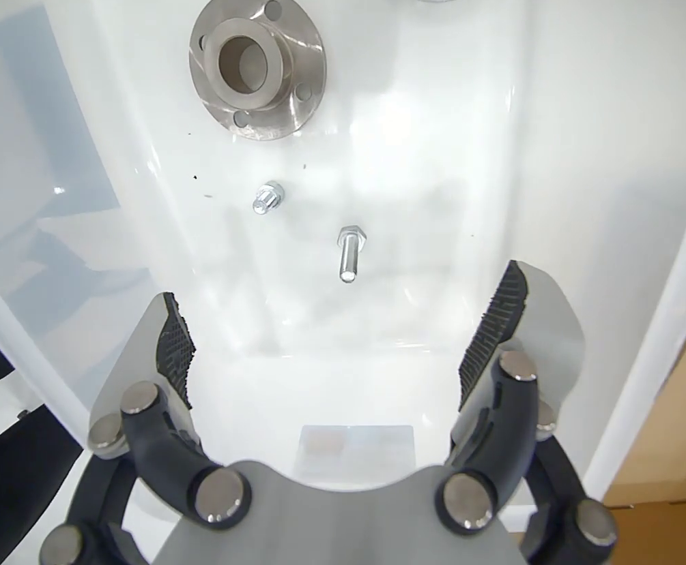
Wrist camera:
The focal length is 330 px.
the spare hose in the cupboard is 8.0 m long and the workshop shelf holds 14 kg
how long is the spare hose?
8.0 m
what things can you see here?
a metal flange, two bolts, a white bin and gripper fingers
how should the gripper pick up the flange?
close the fingers around its raised central collar and lift it straight up.
Depth to the round metal flange near (297, 62), please. Tell me briefly.
I'd estimate 12.7 centimetres.
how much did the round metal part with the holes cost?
can't tell from the photo
